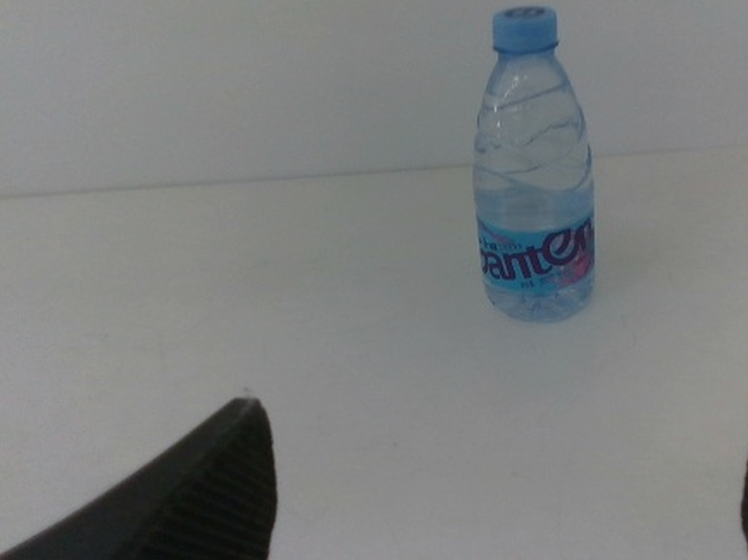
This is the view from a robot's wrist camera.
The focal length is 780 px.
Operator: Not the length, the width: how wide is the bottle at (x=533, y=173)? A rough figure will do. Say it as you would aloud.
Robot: six centimetres
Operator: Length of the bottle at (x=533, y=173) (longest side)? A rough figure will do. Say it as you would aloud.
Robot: seventeen centimetres
